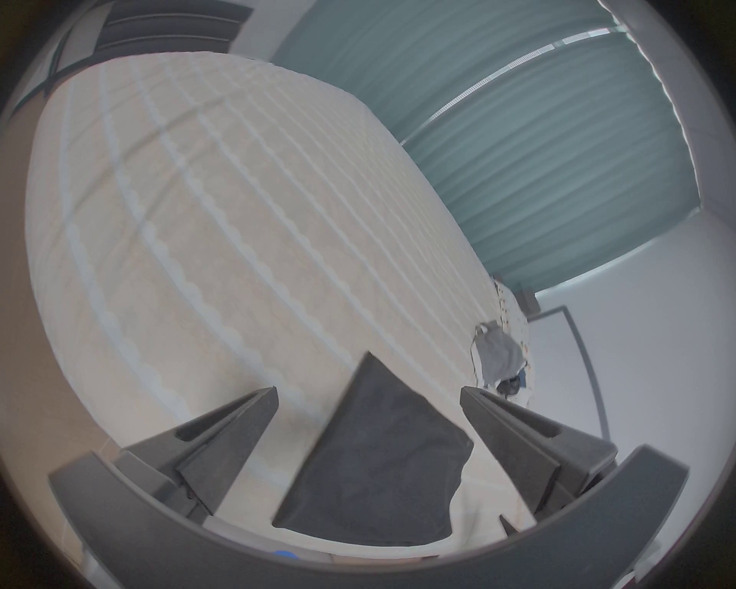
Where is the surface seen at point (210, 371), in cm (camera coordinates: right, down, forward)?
(-13.6, 6.7, 13.9)

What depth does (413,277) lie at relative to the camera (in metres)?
0.446

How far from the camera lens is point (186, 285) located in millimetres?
147

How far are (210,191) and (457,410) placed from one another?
582mm

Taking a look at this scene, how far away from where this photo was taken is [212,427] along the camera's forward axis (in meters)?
0.049

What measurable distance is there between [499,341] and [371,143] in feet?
2.723

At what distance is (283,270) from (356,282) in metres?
0.118

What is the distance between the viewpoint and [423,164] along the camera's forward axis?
1.331m

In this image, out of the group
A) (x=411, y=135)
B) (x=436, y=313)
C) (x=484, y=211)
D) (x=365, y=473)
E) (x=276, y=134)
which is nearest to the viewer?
(x=365, y=473)

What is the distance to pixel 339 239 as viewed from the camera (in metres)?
0.317

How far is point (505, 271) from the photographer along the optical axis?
154.1 centimetres

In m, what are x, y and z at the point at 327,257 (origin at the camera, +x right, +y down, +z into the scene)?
(-0.057, -0.054, 0.285)

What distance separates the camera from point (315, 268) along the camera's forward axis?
0.865 feet

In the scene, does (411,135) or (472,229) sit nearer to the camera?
(411,135)

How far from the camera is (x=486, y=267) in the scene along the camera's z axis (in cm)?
159.5

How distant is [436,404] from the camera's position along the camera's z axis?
13.36 inches

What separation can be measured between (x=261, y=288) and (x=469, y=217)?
1654 millimetres

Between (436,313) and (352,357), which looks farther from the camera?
(436,313)

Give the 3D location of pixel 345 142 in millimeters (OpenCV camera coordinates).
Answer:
(-60, -441, 489)

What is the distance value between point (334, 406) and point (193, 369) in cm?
14.9

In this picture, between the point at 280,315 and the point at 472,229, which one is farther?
the point at 472,229

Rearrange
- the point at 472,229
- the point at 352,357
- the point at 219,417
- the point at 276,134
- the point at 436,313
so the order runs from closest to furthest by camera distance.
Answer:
the point at 219,417 → the point at 352,357 → the point at 276,134 → the point at 436,313 → the point at 472,229

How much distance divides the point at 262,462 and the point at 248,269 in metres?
0.194
